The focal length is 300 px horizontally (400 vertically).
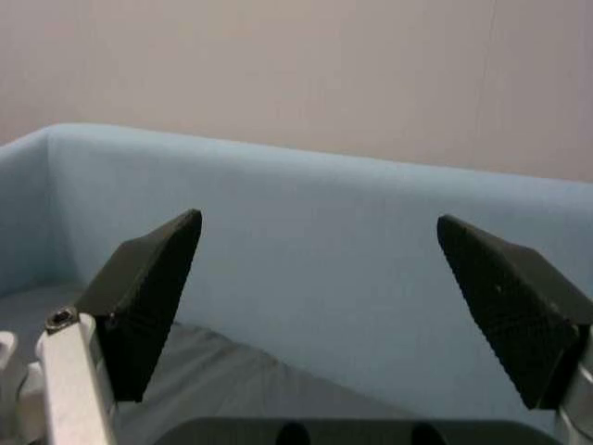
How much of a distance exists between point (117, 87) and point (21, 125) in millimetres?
481

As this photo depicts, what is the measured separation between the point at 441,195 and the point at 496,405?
0.334 metres

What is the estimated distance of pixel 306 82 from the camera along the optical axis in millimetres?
746

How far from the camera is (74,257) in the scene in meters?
0.948

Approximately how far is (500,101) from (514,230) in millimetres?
223

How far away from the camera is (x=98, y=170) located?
0.847 meters

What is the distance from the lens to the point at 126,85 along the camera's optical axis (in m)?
0.918

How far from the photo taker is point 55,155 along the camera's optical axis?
893 millimetres

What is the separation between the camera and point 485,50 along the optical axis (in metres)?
0.620

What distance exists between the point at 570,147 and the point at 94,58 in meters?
1.258

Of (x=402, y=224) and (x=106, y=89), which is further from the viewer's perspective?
(x=106, y=89)

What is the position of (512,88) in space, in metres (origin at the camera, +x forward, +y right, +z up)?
(0.618, 0.455, 0.210)

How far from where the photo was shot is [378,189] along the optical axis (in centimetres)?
60.8

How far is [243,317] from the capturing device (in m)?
0.770

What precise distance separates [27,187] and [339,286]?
89.8cm

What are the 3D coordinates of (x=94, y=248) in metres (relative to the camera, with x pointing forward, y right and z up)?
(0.909, -0.602, -0.057)

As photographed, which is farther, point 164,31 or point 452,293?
point 164,31

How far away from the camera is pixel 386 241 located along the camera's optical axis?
0.617m

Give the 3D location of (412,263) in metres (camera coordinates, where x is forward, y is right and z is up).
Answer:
(0.605, 0.241, -0.060)

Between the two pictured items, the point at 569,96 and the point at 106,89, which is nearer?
the point at 569,96

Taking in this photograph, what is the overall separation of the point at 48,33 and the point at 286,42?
0.825 meters
